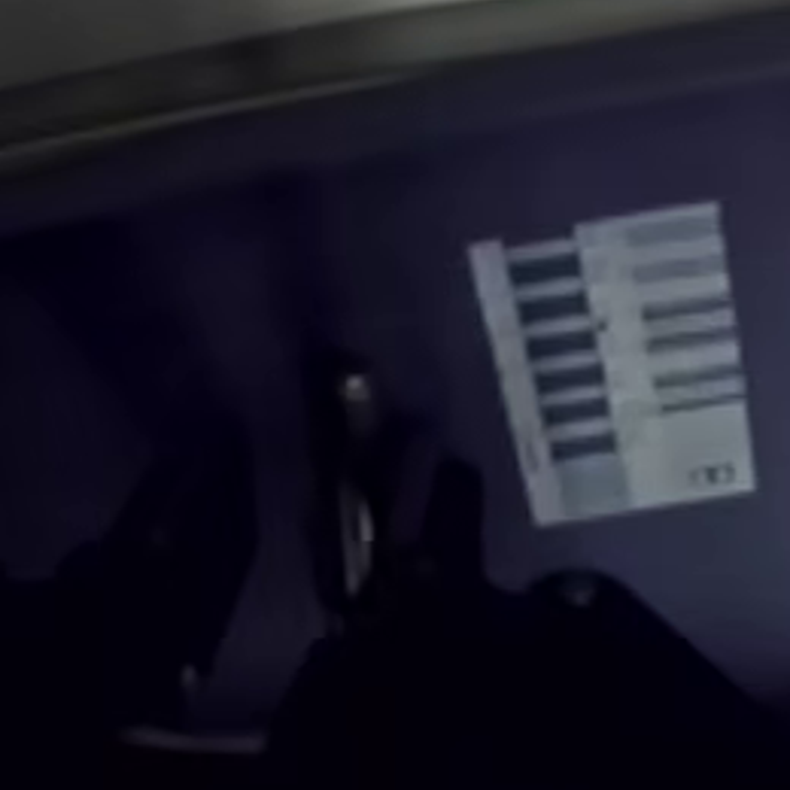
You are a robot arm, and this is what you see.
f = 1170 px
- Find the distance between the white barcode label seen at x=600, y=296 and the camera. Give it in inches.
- 6.6 inches
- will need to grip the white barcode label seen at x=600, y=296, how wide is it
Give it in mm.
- 36 millimetres
